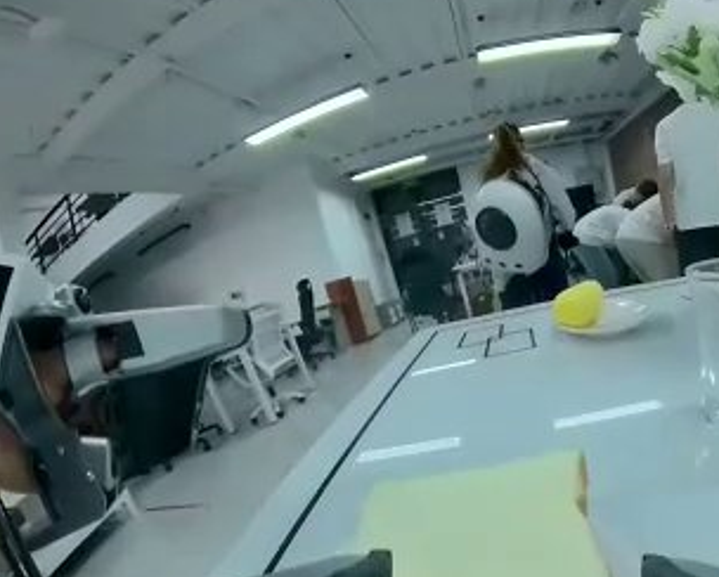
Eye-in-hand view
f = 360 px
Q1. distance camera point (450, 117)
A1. ~17.2 feet

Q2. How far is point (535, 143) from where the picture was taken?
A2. ~18.4 feet

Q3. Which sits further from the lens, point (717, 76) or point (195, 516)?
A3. Point (195, 516)

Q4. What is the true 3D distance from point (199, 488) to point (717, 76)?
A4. ~10.9 feet

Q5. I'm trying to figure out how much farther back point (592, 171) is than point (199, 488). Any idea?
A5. ~9.0 feet

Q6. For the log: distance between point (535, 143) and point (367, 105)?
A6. ~9.7 feet

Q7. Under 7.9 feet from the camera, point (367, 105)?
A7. Nope

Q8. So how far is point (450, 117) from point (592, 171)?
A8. ~8.6 feet

